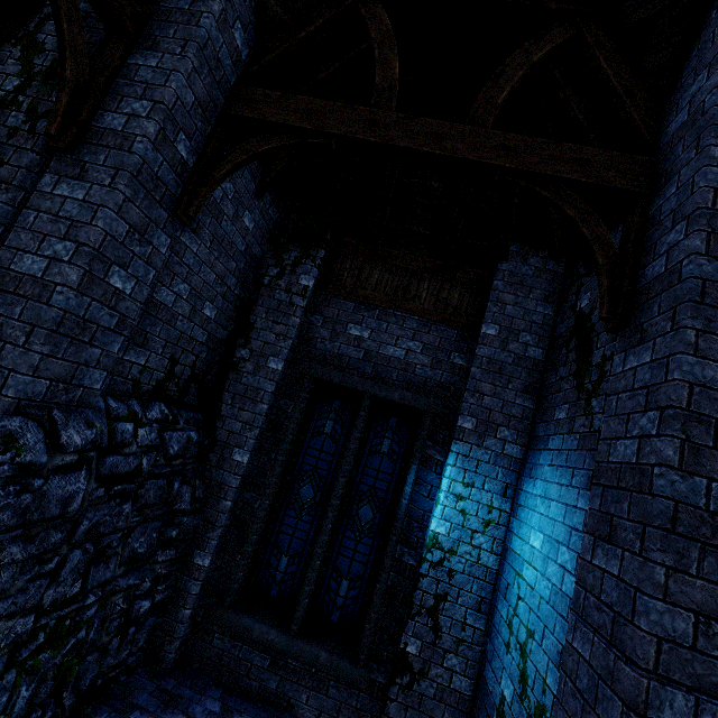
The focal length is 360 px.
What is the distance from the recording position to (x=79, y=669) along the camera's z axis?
3738 mm

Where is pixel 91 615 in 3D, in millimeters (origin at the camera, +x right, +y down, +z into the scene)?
(-2753, 2637, 3693)

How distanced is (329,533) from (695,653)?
4150 mm

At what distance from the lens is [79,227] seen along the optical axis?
3004 mm

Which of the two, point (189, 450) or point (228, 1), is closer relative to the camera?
point (228, 1)

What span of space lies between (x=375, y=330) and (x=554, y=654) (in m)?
4.45

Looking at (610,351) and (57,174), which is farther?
(610,351)

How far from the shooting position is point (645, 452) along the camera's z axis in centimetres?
239

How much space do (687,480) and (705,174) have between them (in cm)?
221

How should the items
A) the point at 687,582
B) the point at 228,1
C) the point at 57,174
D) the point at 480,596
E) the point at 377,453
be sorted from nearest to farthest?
the point at 687,582
the point at 57,174
the point at 228,1
the point at 480,596
the point at 377,453

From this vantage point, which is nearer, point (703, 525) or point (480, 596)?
point (703, 525)

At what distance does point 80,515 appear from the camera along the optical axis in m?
3.32

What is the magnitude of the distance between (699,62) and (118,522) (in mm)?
7118

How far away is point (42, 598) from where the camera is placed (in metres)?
3.11

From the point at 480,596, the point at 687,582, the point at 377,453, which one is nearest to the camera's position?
the point at 687,582

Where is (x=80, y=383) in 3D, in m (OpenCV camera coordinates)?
(-2.51, 0.22, 3.23)

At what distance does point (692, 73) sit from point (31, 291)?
19.5ft

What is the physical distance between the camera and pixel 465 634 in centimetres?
462

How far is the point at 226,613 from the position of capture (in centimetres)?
506

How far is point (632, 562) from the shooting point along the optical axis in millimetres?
2225

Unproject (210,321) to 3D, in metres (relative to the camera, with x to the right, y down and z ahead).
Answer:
(-2.23, -0.56, 5.38)

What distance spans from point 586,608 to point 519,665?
190 centimetres

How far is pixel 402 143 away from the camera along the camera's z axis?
3.62 m
